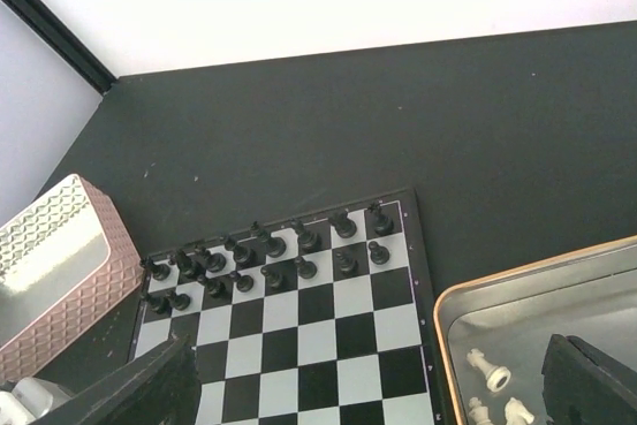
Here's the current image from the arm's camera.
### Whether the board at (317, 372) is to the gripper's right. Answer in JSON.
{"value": false}

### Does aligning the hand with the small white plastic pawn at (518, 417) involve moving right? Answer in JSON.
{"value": true}

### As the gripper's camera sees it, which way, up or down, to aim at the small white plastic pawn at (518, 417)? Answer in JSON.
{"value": "down"}

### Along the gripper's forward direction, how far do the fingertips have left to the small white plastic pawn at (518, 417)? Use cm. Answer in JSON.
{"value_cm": 12.2}

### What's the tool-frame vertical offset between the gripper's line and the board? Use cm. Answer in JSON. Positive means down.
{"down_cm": 18.3}

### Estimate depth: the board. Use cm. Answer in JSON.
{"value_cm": 33.1}

